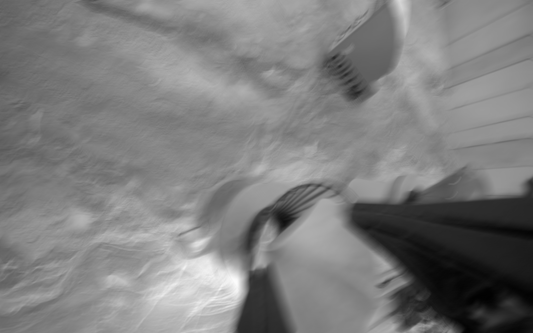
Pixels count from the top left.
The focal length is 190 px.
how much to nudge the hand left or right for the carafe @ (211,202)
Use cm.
Estimate: 5.9 cm to the left.

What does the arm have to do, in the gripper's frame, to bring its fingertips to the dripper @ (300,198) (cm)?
Travel 2.7 cm to the right, 1.7 cm up and 4.0 cm forward.

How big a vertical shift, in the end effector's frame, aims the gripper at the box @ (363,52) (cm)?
About 11.2 cm up.

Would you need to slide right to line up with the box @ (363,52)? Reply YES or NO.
YES

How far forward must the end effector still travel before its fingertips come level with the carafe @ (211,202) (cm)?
Around 13.0 cm to go.

